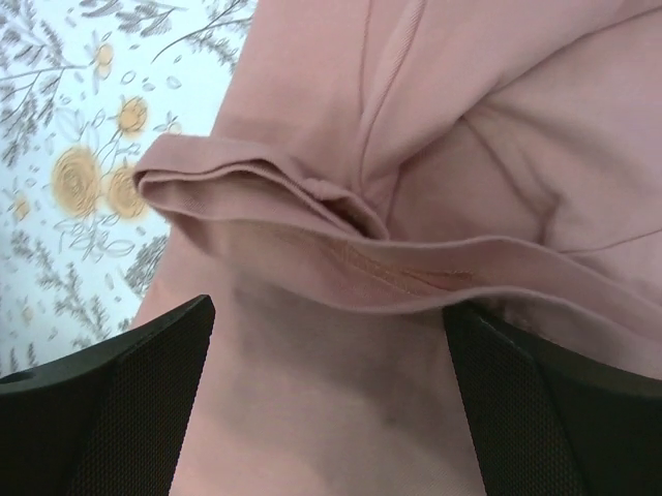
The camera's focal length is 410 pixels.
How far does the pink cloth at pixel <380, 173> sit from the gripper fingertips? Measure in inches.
2.0 inches
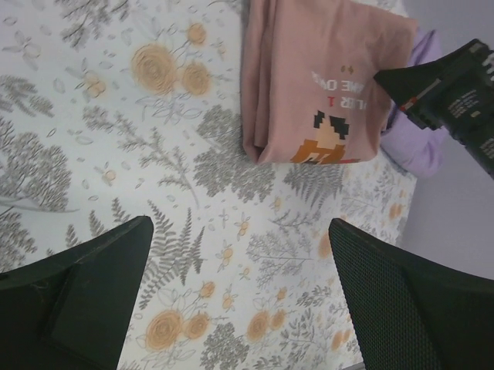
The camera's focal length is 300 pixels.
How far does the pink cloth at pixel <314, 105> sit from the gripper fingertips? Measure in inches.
9.1 inches
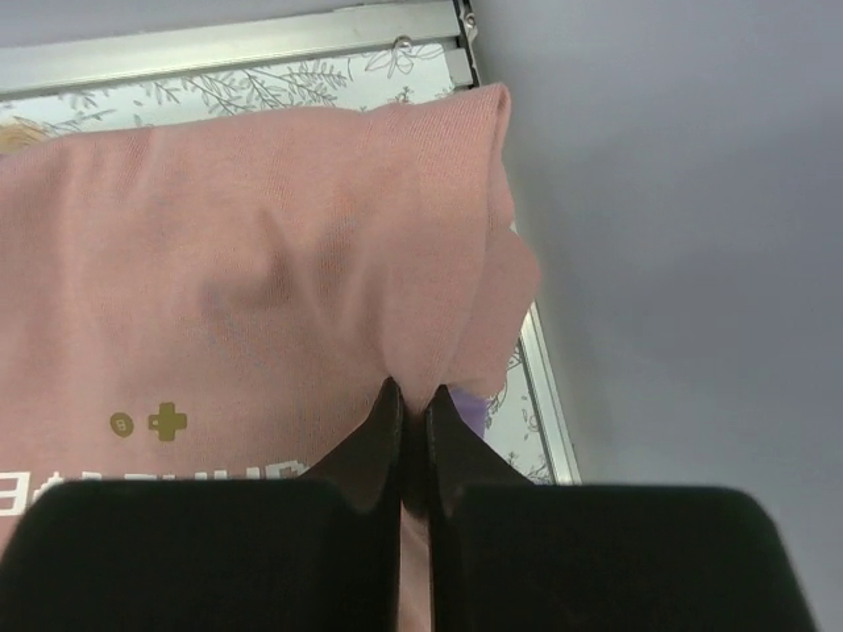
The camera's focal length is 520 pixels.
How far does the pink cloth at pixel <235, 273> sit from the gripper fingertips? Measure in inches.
2.4 inches
